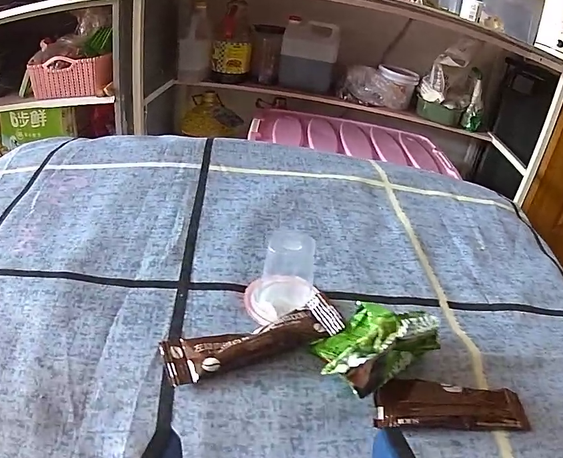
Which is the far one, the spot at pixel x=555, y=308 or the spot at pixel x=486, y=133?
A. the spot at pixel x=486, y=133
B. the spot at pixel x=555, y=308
A

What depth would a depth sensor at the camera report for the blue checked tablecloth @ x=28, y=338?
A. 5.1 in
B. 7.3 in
B

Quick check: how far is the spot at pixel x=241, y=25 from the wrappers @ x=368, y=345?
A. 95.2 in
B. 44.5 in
B

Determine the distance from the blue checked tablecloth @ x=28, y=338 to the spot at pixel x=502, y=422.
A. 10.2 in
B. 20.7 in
A

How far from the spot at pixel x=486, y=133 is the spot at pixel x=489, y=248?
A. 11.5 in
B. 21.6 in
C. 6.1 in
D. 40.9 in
D

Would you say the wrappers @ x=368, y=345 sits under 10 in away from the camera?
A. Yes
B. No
A

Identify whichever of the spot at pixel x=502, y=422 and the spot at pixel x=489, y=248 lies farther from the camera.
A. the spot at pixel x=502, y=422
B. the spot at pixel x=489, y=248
B

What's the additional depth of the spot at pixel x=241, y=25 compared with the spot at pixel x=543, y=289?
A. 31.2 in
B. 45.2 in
A

